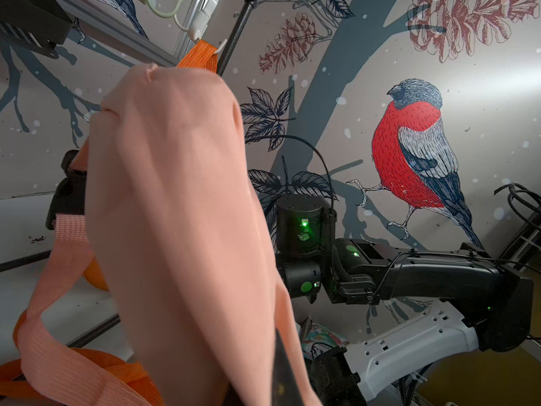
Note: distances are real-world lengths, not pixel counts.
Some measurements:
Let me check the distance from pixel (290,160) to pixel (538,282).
Best guess: 628 millimetres.

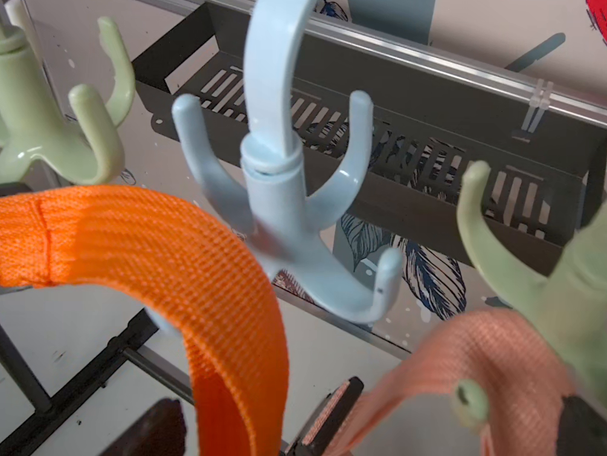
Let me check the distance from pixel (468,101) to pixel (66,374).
Best guess: 591 millimetres.

